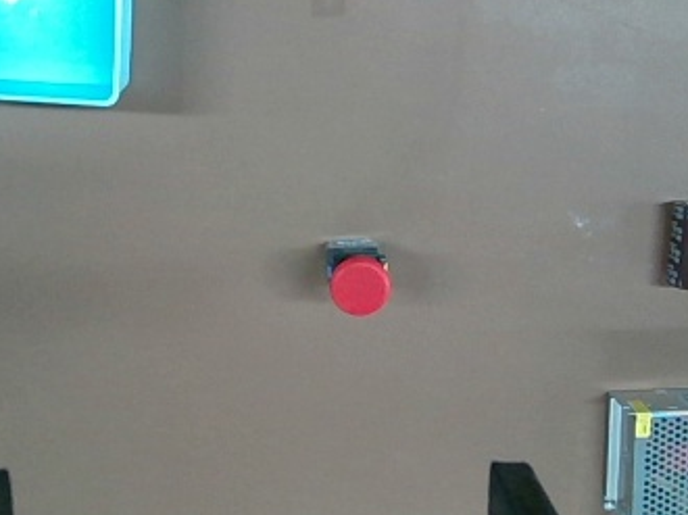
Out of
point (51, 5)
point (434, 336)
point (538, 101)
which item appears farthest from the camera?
point (434, 336)

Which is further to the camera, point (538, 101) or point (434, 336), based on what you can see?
point (434, 336)

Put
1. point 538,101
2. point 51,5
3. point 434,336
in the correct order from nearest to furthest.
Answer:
point 51,5
point 538,101
point 434,336

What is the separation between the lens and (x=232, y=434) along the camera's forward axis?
62.1 cm

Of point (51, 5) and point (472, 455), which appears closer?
point (51, 5)

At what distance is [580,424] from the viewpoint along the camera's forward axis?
0.642 meters

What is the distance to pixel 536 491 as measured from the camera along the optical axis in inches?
5.55

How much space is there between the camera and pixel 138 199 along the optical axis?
1.873ft

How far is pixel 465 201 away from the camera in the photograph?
1.939 feet

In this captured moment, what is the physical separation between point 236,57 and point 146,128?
0.081 m

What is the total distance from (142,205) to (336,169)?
14.1 cm

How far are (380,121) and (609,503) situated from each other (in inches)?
13.69

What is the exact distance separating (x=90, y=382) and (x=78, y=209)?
13.1 centimetres

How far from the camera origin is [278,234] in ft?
1.922

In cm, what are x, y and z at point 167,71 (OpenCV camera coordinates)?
(-12.3, -13.0, 55.1)

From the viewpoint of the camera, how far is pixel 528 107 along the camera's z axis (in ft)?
1.895

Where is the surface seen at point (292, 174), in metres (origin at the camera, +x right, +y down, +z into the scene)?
(-0.037, -0.060, 0.576)

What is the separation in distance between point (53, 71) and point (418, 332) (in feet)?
1.063

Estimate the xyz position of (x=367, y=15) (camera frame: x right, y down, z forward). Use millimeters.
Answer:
(17, -169, 553)

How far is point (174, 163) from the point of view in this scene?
0.567 m

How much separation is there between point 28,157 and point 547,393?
0.422m

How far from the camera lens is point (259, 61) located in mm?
554

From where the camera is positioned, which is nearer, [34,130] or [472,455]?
[34,130]
